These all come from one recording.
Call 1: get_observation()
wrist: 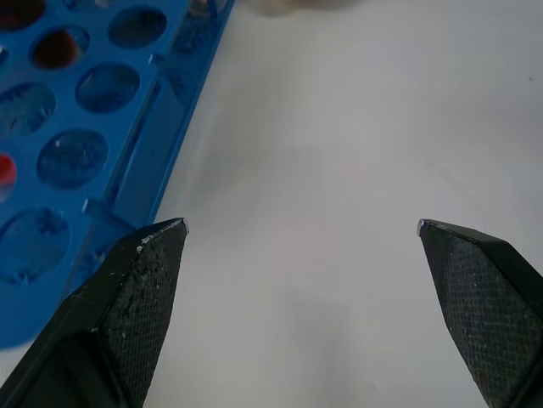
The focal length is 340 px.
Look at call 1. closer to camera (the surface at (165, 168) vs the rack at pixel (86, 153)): the rack at pixel (86, 153)
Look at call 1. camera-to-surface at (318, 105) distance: 0.19 m
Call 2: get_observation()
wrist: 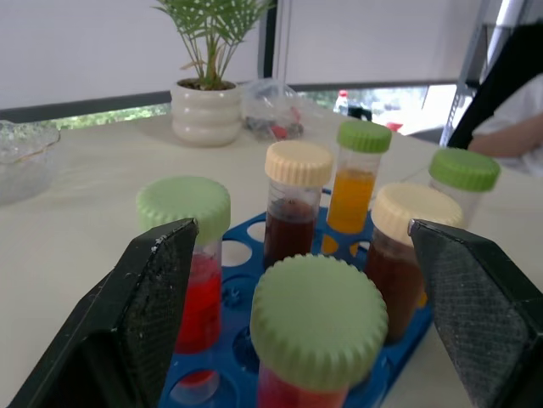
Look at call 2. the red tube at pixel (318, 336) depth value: 0.09 m
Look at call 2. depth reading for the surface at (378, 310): 0.10 m
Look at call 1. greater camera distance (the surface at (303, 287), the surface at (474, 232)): the surface at (303, 287)
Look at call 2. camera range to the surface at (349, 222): 0.24 m
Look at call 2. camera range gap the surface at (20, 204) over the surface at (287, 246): 0.15 m
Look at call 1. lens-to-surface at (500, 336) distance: 0.07 m
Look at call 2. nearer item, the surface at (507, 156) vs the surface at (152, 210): the surface at (152, 210)
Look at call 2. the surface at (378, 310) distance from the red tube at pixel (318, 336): 0.02 m
